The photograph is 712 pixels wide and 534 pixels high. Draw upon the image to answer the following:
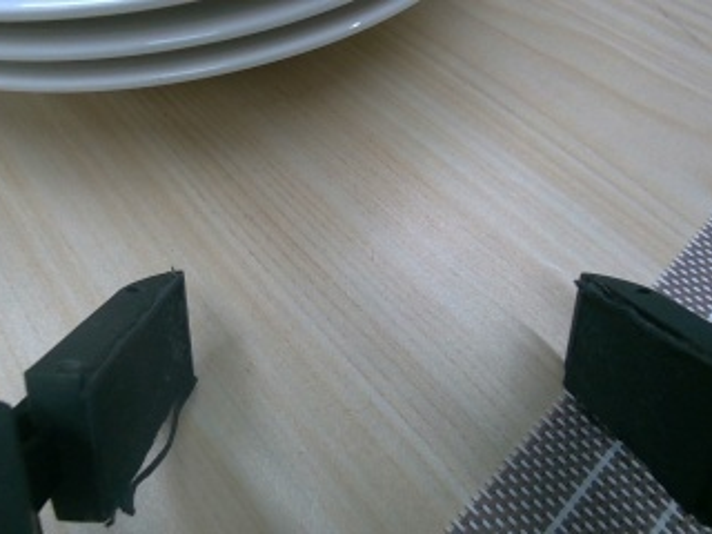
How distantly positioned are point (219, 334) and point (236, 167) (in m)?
0.048

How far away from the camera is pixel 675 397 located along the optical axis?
0.067 metres

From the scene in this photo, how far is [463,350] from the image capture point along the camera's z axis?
10.6 centimetres

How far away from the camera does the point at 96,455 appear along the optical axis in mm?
57

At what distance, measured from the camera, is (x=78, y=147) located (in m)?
0.131

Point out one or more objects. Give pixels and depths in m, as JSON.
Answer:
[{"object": "plates", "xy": [121, 43], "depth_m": 0.087}]

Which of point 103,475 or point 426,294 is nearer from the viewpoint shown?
point 103,475

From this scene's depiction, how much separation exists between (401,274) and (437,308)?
1.1 cm

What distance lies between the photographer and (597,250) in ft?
0.390

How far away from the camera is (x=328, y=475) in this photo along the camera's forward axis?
93 mm

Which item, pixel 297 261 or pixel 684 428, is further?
pixel 297 261

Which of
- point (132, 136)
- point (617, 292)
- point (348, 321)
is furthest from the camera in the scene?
point (132, 136)

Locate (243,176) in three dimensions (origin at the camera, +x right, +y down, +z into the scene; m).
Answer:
(-0.030, -0.024, 0.127)

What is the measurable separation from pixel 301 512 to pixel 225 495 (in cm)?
1.5

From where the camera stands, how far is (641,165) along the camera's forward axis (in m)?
0.132

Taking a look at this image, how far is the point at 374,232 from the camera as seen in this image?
12.0 centimetres

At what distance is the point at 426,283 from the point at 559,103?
2.89 inches

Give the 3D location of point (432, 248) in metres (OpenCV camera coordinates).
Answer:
(0.018, -0.005, 0.118)
